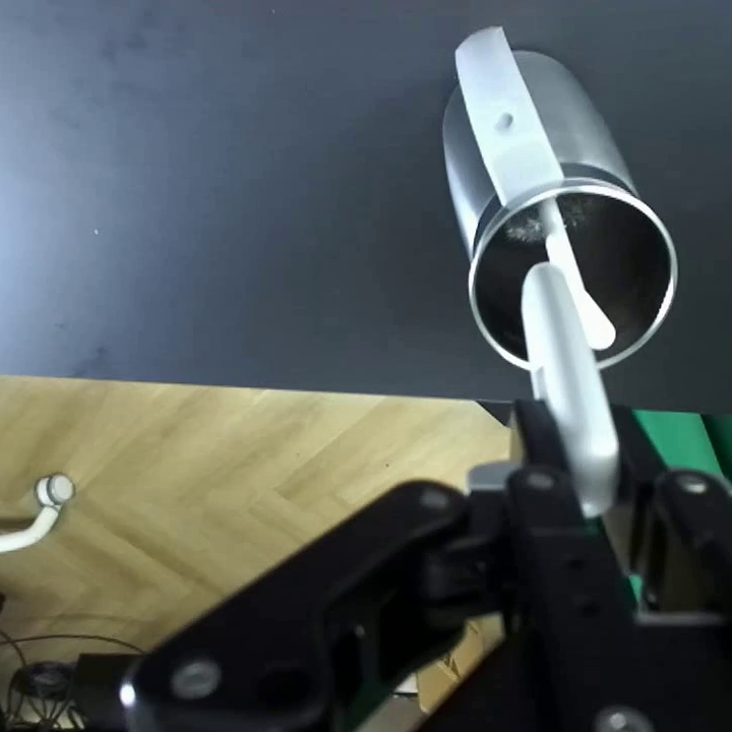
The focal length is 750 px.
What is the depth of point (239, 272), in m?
0.549
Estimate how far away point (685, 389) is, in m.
0.615
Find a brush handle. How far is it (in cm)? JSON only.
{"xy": [565, 357], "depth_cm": 16.3}
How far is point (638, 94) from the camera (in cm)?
48.5
